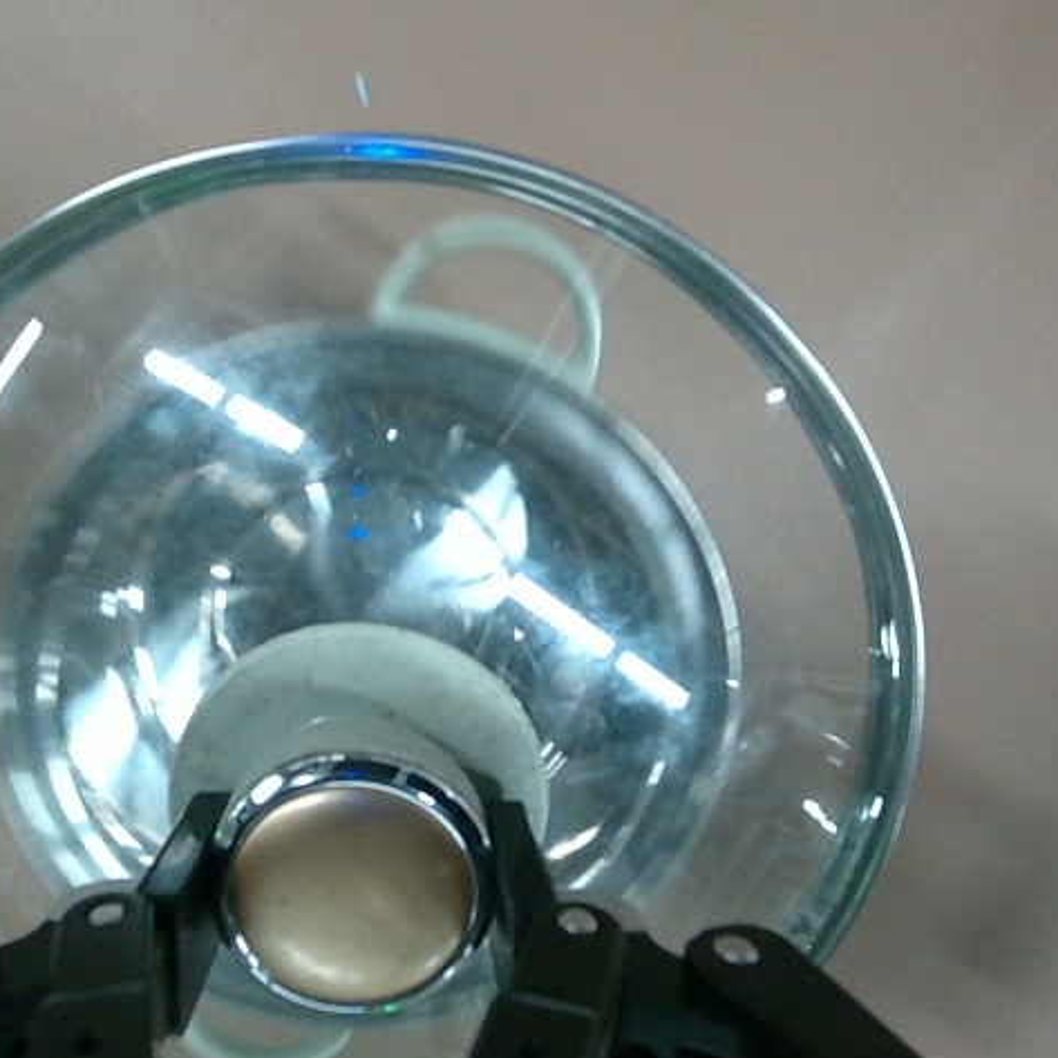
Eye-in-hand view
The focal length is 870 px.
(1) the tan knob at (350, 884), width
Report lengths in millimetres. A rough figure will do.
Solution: 36
